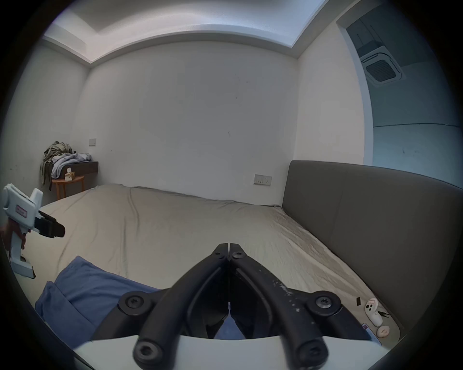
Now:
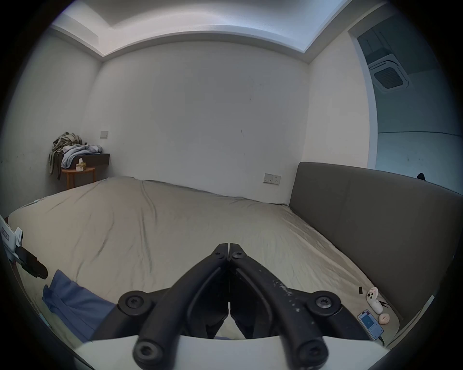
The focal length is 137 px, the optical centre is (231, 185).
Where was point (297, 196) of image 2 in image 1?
[290, 197]
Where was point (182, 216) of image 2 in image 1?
[166, 224]
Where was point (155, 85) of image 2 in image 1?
[140, 89]
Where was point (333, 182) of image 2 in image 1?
[326, 181]
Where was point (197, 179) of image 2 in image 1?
[185, 184]
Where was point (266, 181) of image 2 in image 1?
[256, 182]
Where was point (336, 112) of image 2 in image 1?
[327, 106]
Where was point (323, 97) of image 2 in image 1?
[313, 91]
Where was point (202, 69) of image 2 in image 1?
[187, 70]
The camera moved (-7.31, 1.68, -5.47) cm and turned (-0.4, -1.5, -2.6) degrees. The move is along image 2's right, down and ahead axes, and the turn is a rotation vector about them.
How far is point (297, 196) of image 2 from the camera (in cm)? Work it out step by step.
In image 1: (290, 197)
Lens distortion: too large to triangulate
Depth by eye ≈ 122.5 cm
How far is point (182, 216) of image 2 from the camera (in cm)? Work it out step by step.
In image 1: (166, 224)
Lens distortion: too large to triangulate
Depth by eye ≈ 76.9 cm
